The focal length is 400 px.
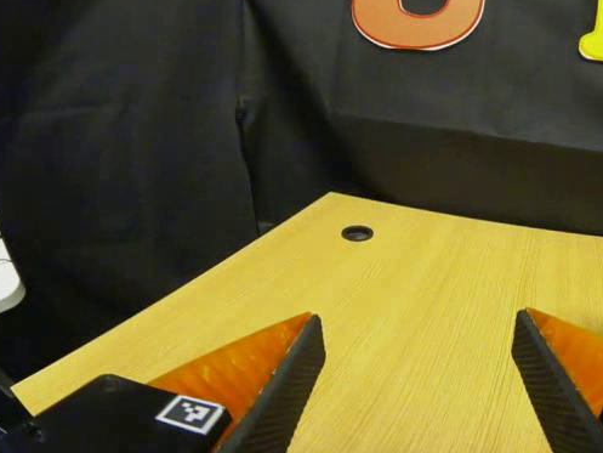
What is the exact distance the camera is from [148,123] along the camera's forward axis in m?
0.68

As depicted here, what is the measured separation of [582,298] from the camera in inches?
15.29

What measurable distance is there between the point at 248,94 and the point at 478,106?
47.4cm

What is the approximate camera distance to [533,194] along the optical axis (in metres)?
0.56

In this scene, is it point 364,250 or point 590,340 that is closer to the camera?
point 590,340

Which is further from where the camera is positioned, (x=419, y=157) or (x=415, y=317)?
(x=419, y=157)

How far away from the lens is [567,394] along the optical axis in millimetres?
80

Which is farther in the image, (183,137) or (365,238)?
(183,137)

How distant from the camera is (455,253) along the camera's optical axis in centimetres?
53.1

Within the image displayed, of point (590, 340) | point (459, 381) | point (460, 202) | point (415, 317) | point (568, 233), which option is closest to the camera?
point (590, 340)

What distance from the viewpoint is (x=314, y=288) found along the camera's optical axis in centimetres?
48.9

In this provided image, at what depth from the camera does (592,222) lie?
0.52 m

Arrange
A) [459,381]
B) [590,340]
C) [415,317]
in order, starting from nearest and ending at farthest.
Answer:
[590,340] → [459,381] → [415,317]

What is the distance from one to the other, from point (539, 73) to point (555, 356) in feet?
1.87

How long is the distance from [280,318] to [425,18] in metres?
0.58

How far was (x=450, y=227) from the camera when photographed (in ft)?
1.97

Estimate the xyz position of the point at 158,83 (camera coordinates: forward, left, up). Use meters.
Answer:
(0.654, 0.287, 0.279)

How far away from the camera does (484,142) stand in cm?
56.8

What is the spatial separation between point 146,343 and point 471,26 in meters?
0.70

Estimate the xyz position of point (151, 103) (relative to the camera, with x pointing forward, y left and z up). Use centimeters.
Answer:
(66.2, 29.7, 23.6)

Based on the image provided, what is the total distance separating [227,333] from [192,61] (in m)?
0.56

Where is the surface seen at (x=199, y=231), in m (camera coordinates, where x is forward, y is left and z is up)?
(0.848, 0.228, -0.019)

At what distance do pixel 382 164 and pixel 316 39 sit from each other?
308mm
